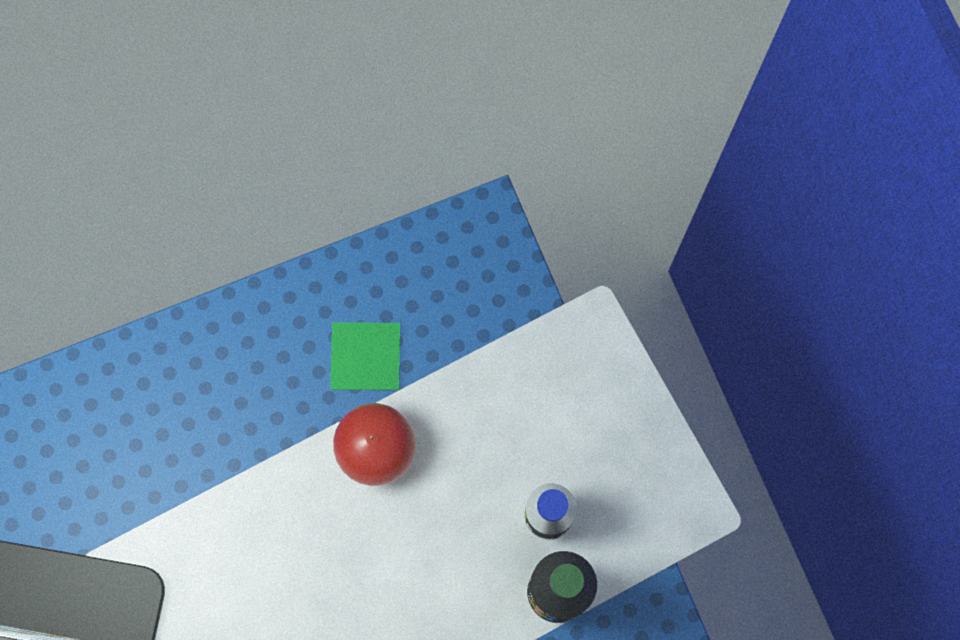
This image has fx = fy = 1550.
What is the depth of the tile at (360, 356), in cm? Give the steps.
True span ≈ 7.1 cm
Endpoints: (331, 356), (399, 356)
Span in the image = 399 - 331 = 68 px
Distance = focal length × true span / span in the image = 1550 × 7.1 / 68 = 161.8 cm
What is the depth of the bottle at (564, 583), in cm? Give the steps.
True span ≈ 7.0 cm
Endpoints: (535, 612), (587, 561)
Span in the image = √((587 - 535)² + (612 - 561)²) = 73 px
Distance = focal length × true span / span in the image = 1550 × 7.0 / 73 = 148.6 cm
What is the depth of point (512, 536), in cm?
159.3
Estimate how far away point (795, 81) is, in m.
1.623
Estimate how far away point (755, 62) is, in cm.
265.2
